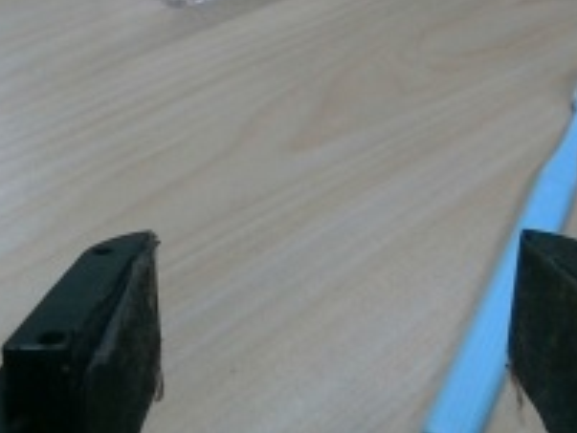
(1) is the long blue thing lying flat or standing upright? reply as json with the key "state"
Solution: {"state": "lying flat"}
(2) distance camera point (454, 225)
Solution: 209 mm
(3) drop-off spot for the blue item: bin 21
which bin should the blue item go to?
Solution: bin 21
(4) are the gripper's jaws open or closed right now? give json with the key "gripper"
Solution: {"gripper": "open"}
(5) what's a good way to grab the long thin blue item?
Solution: pinch it across its narrow width
